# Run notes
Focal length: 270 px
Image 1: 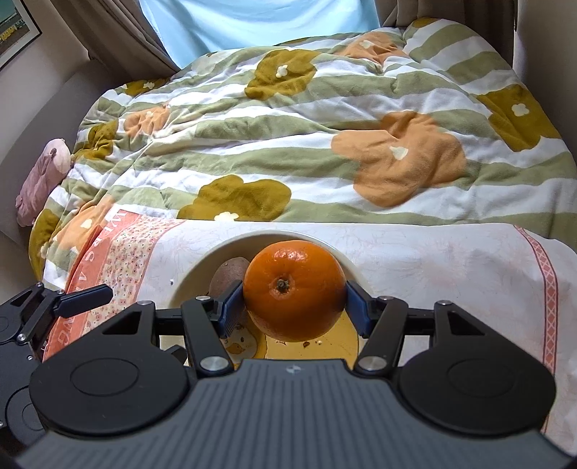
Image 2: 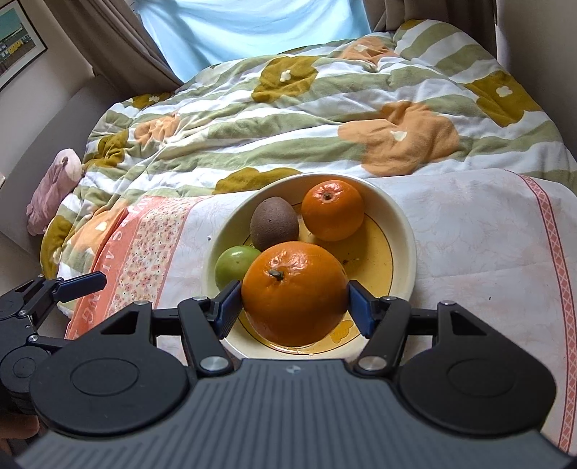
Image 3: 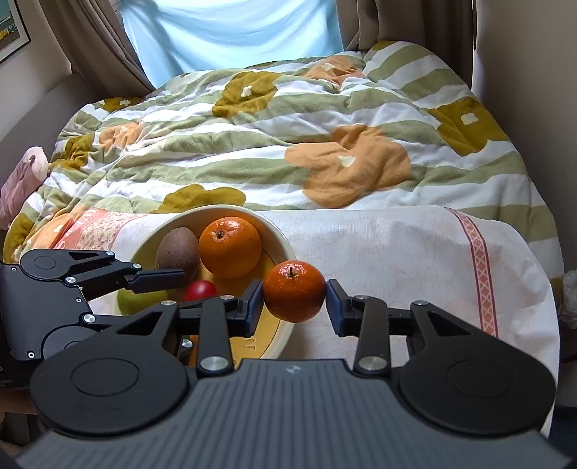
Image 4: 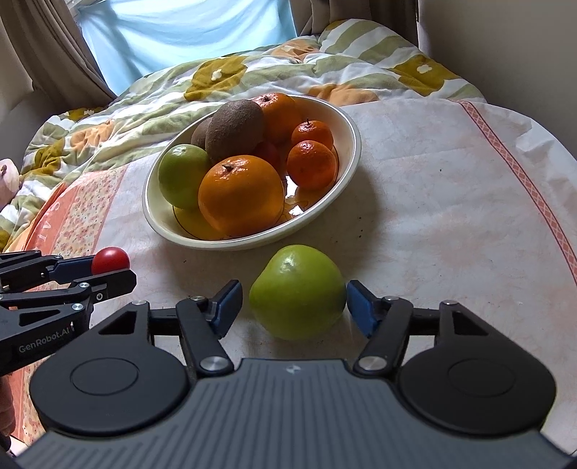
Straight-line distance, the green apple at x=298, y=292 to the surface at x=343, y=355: six centimetres.
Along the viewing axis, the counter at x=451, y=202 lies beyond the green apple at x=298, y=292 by eight centimetres.
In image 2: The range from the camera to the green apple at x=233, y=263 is twenty-three centimetres.
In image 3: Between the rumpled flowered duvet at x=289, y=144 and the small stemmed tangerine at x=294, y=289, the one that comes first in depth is the small stemmed tangerine.
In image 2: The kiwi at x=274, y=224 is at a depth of twenty-six centimetres.
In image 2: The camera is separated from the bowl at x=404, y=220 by twenty-two centimetres.
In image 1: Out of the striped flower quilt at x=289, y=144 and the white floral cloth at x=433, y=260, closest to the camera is the white floral cloth.
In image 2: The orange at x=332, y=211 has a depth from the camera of twenty-four centimetres.
